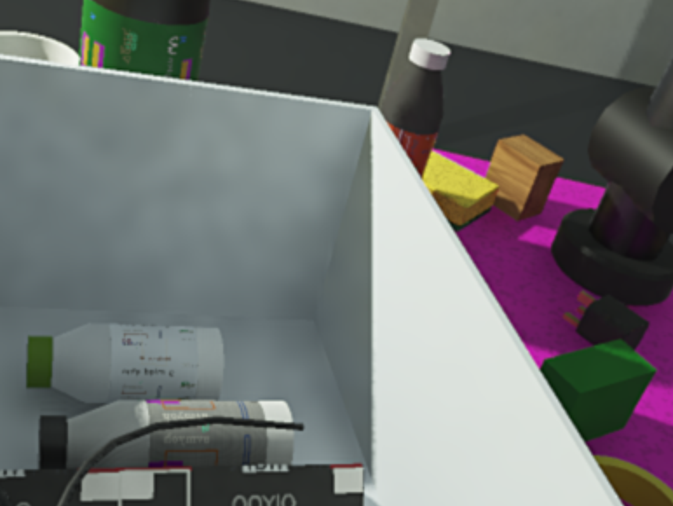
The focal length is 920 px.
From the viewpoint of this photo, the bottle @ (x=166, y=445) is 47.5 centimeters away.
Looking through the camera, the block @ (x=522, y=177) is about 88.3 centimeters away.
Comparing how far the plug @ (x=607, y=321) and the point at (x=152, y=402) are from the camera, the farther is the plug @ (x=607, y=321).
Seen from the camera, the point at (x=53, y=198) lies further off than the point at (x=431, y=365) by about 8.9 centimeters.
